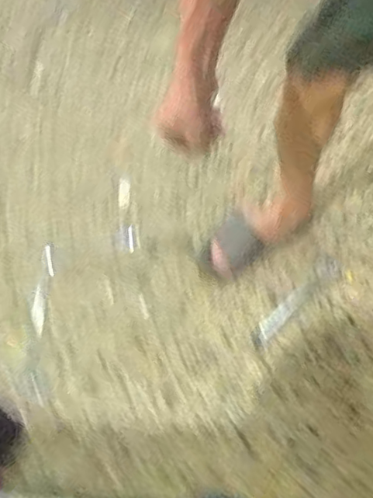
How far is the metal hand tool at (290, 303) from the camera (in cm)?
97.9
